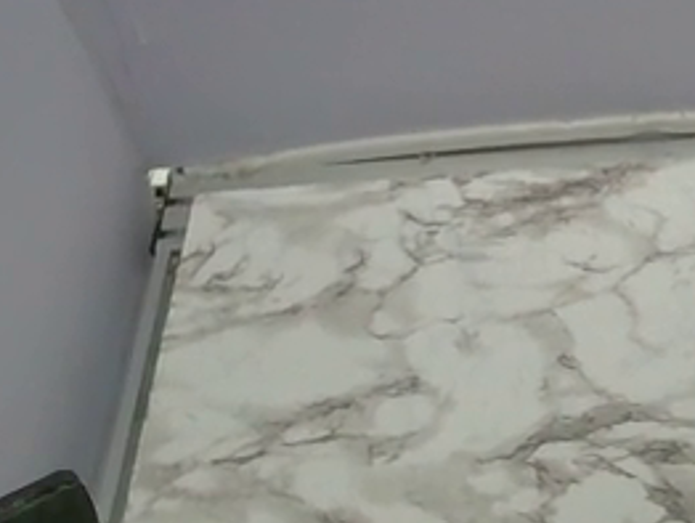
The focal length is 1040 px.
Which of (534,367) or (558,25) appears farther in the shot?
(558,25)

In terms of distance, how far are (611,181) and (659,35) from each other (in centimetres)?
9.5

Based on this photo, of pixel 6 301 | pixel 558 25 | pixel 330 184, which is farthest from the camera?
pixel 330 184

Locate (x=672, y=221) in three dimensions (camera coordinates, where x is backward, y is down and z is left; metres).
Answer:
(-0.637, -0.025, -0.203)

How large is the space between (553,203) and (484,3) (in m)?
0.130

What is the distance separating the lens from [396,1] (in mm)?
659

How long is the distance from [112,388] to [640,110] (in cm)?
39.5

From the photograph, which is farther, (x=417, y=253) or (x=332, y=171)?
(x=332, y=171)

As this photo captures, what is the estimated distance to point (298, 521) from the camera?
558 millimetres

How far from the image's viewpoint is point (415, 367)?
0.607 m

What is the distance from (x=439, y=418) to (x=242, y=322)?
147 mm

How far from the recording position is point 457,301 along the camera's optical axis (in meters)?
0.632

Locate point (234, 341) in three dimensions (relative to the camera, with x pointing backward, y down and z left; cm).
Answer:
(-64.8, 5.0, 6.8)

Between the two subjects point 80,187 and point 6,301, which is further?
point 80,187

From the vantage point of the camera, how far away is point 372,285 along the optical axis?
65.4 centimetres

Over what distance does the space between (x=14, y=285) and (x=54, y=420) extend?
8.1 cm

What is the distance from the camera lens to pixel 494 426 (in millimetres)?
570

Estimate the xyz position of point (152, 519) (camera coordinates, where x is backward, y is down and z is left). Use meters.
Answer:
(-0.579, 0.143, 0.108)

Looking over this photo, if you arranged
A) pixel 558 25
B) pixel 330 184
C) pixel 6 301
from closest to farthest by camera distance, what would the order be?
1. pixel 6 301
2. pixel 558 25
3. pixel 330 184

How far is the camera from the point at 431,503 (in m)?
0.548

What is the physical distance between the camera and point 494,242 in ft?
2.152

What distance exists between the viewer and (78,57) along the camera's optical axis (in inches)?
27.39

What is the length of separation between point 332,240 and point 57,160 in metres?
0.174
